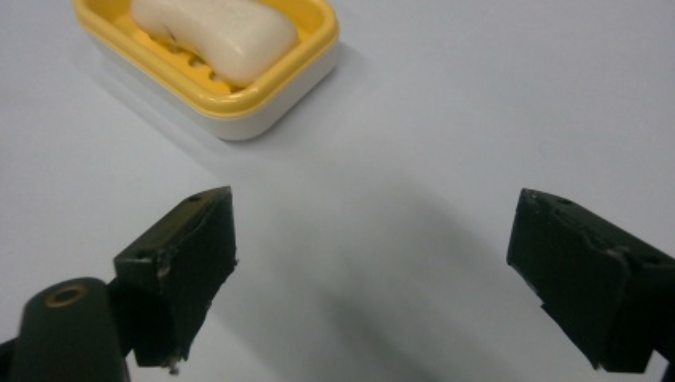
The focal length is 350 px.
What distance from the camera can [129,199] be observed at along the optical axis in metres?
0.173

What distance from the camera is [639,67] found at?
231 millimetres

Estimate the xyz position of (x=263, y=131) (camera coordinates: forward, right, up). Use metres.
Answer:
(0.181, -0.038, 0.031)

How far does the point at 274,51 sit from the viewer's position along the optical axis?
172mm

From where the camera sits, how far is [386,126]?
0.199m

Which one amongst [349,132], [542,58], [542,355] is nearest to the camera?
[542,355]

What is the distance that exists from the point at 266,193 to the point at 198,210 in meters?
0.107

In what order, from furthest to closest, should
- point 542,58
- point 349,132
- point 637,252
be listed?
point 542,58 > point 349,132 > point 637,252

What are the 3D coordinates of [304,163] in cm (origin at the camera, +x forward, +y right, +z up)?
(18.6, -1.7, 1.5)

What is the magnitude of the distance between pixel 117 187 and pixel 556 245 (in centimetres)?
18.9

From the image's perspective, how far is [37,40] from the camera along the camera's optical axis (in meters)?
0.217

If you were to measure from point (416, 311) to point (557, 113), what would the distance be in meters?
0.152

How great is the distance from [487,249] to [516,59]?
13.8cm

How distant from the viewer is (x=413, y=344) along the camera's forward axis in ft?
0.488

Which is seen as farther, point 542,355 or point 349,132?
point 349,132

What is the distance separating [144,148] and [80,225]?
1.90 inches

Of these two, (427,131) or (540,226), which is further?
(427,131)

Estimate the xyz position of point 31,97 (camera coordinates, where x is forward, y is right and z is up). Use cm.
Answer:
(19.8, -17.6, 5.3)

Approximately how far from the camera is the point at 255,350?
14.5 cm

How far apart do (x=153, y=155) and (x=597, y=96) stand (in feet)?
0.881

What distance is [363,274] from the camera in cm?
16.1

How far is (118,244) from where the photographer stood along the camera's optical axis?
16.2 centimetres

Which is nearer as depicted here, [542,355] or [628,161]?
[542,355]
